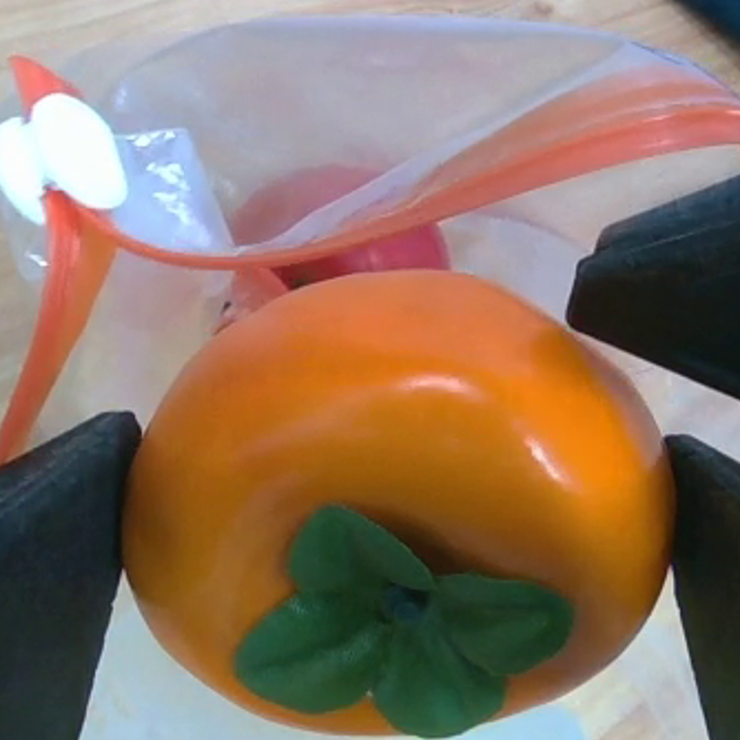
Prompt: How much is the width of the orange persimmon at (399,519)?
A) 0.04 m B) 0.02 m C) 0.08 m D) 0.01 m
Response: C)

Prompt: Checking: how far is the orange persimmon at (399,519) from my camera right now?
A) 0.21 m B) 0.11 m
Response: B)

